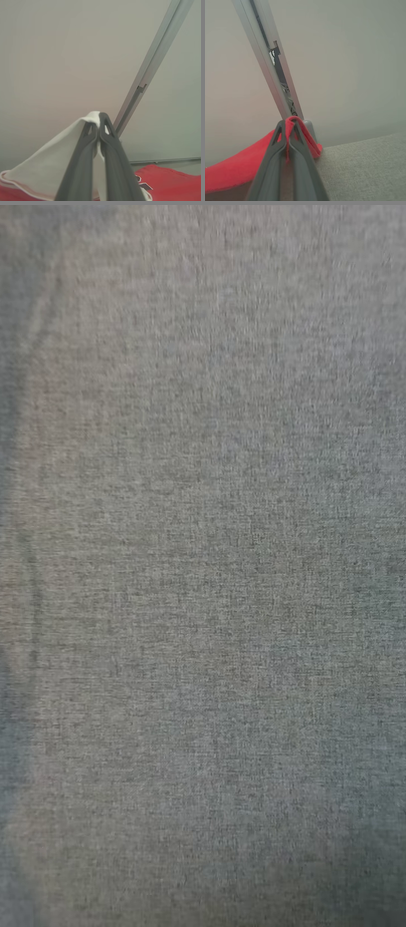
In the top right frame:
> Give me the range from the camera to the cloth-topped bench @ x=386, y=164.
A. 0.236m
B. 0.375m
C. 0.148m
C
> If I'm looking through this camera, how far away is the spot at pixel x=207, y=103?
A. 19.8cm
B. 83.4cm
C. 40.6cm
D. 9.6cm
C
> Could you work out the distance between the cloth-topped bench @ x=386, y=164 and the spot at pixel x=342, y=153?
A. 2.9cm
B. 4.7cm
B
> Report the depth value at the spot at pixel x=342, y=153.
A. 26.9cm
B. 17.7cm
B
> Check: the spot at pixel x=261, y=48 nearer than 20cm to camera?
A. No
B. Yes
A
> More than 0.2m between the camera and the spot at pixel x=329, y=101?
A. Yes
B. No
A
